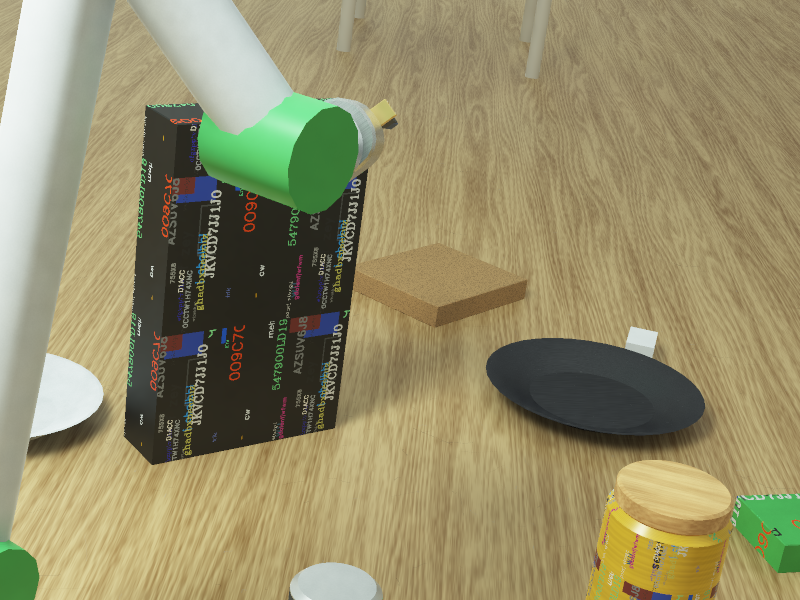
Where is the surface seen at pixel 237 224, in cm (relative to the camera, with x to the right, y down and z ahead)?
(-13.0, -6.0, 111.6)

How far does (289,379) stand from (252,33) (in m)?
0.496

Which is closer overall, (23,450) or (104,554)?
(23,450)

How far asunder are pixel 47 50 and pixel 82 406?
0.530 metres

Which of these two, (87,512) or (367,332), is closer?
(87,512)

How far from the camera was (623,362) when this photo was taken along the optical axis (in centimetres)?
145.6

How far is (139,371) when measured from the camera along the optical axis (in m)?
1.155

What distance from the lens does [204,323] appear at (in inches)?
44.64

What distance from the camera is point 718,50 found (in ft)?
11.038

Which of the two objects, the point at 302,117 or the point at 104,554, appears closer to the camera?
the point at 302,117

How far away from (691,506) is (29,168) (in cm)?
46.6

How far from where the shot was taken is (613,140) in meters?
2.397

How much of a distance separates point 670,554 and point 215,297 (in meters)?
0.430

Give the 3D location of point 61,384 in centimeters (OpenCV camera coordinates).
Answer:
(-30.2, 7.5, 124.6)

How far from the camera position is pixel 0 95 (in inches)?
84.59

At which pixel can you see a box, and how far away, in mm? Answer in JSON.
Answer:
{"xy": [437, 284], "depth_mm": 1567}

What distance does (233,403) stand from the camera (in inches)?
46.57

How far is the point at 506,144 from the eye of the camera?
7.471 feet
